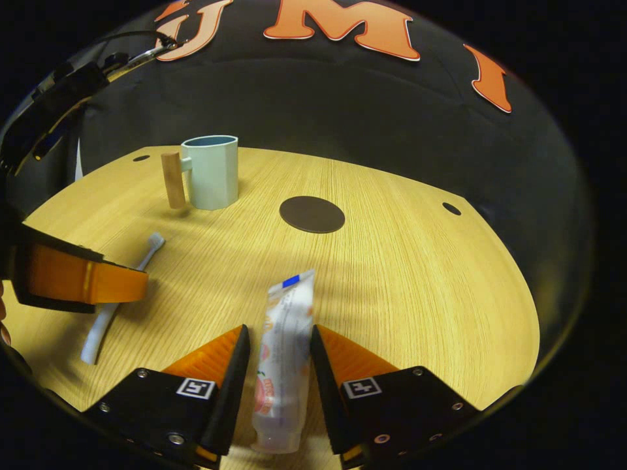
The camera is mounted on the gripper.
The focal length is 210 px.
Comparing the spot at pixel 373,143 and the spot at pixel 194,380, the smaller distance from the camera belongs to the spot at pixel 194,380.
Between the spot at pixel 148,333 and the spot at pixel 298,132, the one lying at greater depth is the spot at pixel 298,132.
The distance between the camera and the spot at pixel 379,336 comes out to fifteen centimetres.
The spot at pixel 400,132 appears at a camera distance of forty-three centimetres.
The distance between the camera and the spot at pixel 223,139 comes out to twenty-four centimetres.
